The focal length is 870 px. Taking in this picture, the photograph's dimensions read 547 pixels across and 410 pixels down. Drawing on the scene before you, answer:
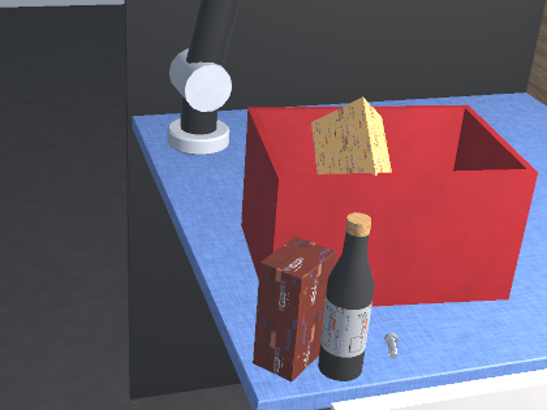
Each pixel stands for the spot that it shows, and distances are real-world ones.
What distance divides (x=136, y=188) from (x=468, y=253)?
927mm

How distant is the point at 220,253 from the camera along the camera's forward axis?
4.667 feet

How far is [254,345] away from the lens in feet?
3.806

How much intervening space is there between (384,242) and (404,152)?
0.272m

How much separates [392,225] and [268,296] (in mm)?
243

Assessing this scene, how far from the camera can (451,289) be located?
52.34 inches

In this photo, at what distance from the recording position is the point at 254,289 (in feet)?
4.379

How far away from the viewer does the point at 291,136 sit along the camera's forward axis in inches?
56.37

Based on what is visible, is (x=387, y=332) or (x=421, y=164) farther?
(x=421, y=164)

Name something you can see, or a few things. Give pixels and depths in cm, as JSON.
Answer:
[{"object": "box", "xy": [350, 141], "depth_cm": 126.8}, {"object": "bottle", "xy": [348, 305], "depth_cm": 110.0}]

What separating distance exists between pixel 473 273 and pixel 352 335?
0.291 meters

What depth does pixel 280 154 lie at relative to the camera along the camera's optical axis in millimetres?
1444

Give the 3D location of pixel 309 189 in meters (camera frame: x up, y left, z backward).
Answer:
(0.022, -0.049, -1.199)

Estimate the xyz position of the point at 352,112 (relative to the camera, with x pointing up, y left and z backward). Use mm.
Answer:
(138, -117, -1294)

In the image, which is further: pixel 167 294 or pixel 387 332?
pixel 167 294

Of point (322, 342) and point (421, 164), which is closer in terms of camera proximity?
point (322, 342)

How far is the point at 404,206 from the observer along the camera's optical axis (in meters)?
1.241

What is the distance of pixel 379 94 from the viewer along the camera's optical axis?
207.7 cm
